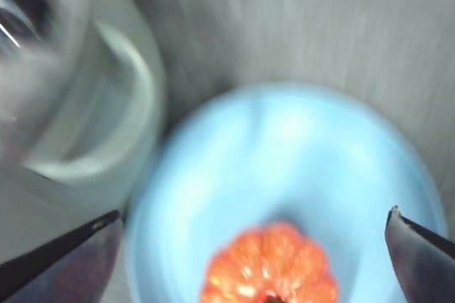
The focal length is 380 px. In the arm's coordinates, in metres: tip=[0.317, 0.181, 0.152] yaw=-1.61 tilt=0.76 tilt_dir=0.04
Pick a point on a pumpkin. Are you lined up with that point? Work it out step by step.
Pumpkin: at (271, 274)
Spot straight below the gripper: (263, 249)
Error right in the picture ≈ 0.005 m
Error up in the picture ≈ -0.013 m
Picture right, in the arm's axes = (cos(yaw), sin(yaw)) = (cos(-1.61), sin(-1.61)) = (-0.039, -0.999)
Picture up, in the arm's axes = (-sin(yaw), cos(yaw)) = (0.999, -0.039)
Move = error right × picture right + error up × picture up = 0.005 × (-0.039, -0.999) + (-0.013) × (0.999, -0.039) = (-0.013, -0.004) m
New position = tip + move = (0.317, 0.181) + (-0.013, -0.004) = (0.304, 0.177) m
Length of the move = √((-0.013)² + (-0.004)²) = 0.014 m
Lined up (within 0.02 m)? 0.014 < 0.02, so yes
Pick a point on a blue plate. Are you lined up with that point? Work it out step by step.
Blue plate: at (300, 153)
Spot straight below the gripper: (263, 249)
Error right in the picture ≈ 0.025 m
Error up in the picture ≈ 0.076 m
Picture right, in the arm's axes = (cos(yaw), sin(yaw)) = (cos(-1.61), sin(-1.61)) = (-0.039, -0.999)
Picture up, in the arm's axes = (-sin(yaw), cos(yaw)) = (0.999, -0.039)
Move = error right × picture right + error up × picture up = 0.025 × (-0.039, -0.999) + 0.076 × (0.999, -0.039) = (0.075, -0.028) m
New position = tip + move = (0.317, 0.181) + (0.075, -0.028) = (0.392, 0.153) m
Length of the move = √(0.075² + (-0.028)²) = 0.080 m
Lined up (within 0.02 m)? 0.080 ≥ 0.02, so no
